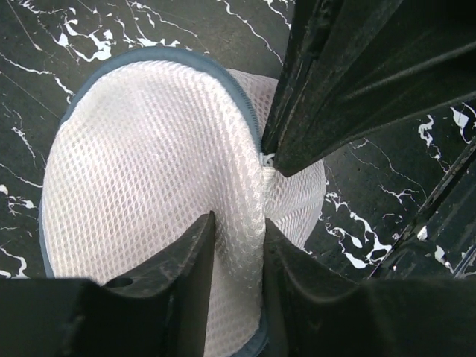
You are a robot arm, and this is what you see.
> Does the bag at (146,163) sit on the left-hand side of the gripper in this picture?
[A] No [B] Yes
[B] Yes
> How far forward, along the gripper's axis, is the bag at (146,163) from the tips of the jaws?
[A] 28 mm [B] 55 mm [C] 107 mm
[A] 28 mm
